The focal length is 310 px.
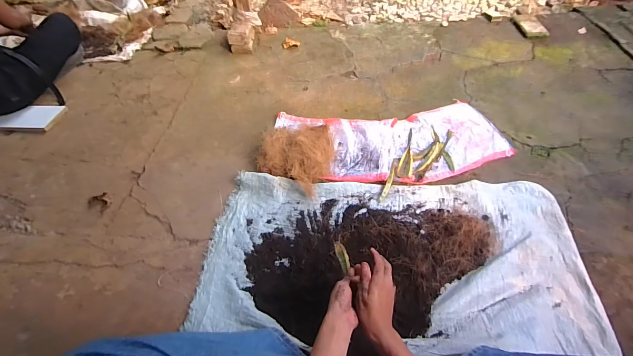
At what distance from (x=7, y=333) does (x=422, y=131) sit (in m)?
1.287

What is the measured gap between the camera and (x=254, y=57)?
5.228ft

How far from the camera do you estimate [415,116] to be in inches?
45.88

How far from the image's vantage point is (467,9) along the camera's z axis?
1.807m

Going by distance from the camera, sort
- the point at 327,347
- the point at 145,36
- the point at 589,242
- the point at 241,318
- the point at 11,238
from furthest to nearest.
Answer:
1. the point at 145,36
2. the point at 11,238
3. the point at 589,242
4. the point at 241,318
5. the point at 327,347

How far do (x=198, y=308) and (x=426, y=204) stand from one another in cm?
66.1

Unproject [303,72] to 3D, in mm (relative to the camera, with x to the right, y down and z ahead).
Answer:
(-60, -487, 1450)

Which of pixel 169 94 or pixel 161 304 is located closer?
pixel 161 304

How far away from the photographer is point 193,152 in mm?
1124

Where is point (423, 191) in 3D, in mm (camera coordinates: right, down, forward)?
(320, 42, 937)

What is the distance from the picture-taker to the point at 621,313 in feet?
2.295

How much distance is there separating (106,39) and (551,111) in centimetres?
224.9

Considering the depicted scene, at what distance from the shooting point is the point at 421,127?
1.129 metres

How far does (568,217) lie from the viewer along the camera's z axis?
2.811ft

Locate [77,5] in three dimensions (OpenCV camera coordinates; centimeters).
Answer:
(-160.4, -115.9, 211.2)

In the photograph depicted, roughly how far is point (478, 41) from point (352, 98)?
31.08 inches

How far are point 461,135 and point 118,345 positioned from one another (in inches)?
42.24

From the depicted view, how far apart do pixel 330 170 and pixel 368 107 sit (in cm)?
37.5

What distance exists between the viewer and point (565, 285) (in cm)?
73.8

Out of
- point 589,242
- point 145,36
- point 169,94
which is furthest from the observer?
point 145,36

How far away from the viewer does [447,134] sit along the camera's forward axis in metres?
1.083

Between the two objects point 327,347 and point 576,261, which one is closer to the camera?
point 327,347

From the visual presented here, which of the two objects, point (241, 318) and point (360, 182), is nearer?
point (241, 318)
